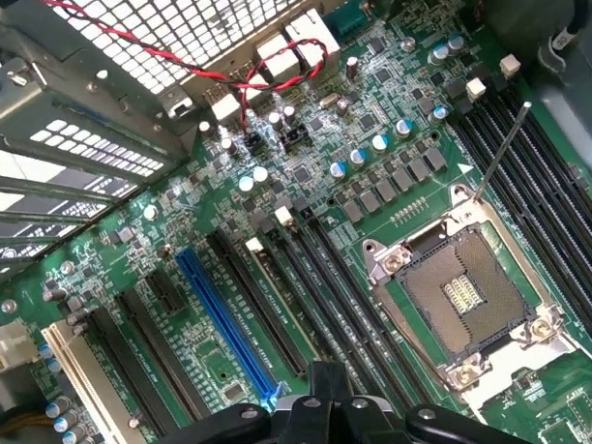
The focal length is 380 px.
What depth does the camera see the open processor socket located at (460, 288) at in centimetres? 20.3 centimetres
Given the spot at (110, 52) and the spot at (113, 271), return the one farther from the camera. The spot at (113, 271)
Distance, the open processor socket located at (460, 288) to the spot at (110, 52) in centimetres? 19.5 centimetres
Quick one: depth of the spot at (55, 223) in centimetres? 19.2 centimetres
How far away from the viewer does the spot at (108, 222) sit in centimetres? 21.9 centimetres
Let me know the depth of the spot at (190, 264). In centimetres, please. 20.4 centimetres
Tell me the distance from the viewpoint to the spot at (284, 179). In centimetres, please. 21.3 centimetres
